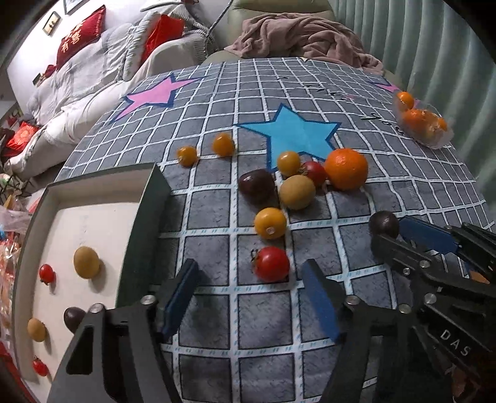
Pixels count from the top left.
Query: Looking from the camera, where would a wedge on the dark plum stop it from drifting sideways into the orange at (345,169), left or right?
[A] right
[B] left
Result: A
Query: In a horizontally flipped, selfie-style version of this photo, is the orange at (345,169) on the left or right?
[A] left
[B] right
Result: A
